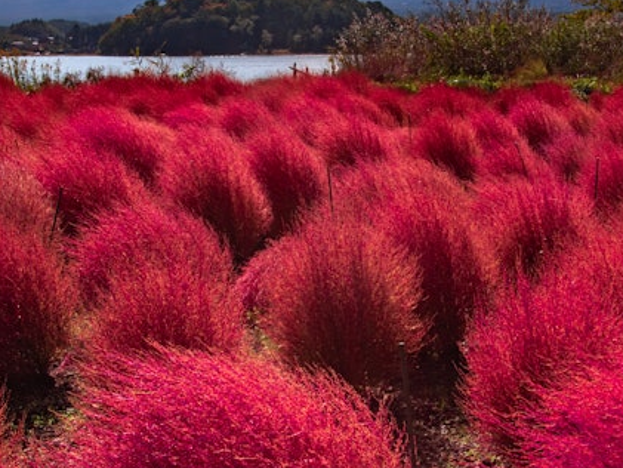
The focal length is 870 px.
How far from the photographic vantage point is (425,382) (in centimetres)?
362

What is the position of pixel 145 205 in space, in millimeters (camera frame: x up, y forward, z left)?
(153, 4680, 892)

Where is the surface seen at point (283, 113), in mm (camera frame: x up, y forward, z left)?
(1232, 8966, 289)

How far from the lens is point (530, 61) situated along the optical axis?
15.1m

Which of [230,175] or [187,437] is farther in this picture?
[230,175]

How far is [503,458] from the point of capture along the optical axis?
2.80 metres

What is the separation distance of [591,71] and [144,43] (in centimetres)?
2080

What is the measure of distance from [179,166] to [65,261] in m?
1.27

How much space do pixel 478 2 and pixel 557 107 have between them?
901 centimetres

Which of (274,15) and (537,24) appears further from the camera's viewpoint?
(274,15)

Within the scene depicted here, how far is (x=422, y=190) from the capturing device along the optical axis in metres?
4.51

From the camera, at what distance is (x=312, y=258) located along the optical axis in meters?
3.45

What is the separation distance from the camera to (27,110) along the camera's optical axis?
903 centimetres

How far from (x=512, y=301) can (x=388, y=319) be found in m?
0.66

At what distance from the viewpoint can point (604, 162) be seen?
5.67m

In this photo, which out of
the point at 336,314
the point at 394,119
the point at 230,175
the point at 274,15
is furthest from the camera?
the point at 274,15

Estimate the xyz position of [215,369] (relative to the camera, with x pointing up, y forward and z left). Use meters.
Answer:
(-0.34, 2.19, 0.24)

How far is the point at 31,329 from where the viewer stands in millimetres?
3671

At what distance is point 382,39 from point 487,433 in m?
15.2

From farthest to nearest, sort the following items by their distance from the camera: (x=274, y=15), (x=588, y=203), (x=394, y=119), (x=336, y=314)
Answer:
(x=274, y=15), (x=394, y=119), (x=588, y=203), (x=336, y=314)

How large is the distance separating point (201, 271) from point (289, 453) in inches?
69.4

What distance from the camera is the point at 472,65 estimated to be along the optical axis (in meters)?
15.7

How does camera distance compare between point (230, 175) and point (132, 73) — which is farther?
point (132, 73)
